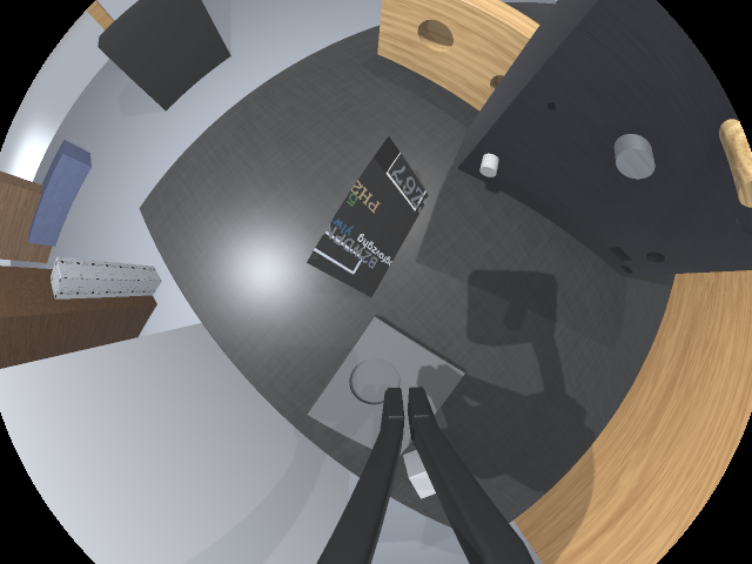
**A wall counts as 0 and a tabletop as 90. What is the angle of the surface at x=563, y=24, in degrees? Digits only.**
0

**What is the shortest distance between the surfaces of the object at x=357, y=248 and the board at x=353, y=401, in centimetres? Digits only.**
1.0

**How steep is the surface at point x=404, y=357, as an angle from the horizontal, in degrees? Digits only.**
0

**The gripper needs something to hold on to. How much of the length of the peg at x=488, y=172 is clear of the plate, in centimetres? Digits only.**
1.1

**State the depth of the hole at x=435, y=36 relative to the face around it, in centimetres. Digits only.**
1.5

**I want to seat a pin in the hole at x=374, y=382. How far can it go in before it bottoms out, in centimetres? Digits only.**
0.3

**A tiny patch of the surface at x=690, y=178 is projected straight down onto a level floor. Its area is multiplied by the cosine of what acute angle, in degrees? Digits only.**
90

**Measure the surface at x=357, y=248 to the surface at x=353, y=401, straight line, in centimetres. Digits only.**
9.2

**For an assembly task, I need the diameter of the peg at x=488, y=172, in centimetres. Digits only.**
1.0

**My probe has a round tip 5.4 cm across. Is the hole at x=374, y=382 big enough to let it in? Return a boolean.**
False

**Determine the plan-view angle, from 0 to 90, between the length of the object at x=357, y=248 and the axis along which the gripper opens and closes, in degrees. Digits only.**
60

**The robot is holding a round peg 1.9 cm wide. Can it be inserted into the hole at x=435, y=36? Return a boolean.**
True

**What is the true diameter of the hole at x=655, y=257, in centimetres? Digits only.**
2.0

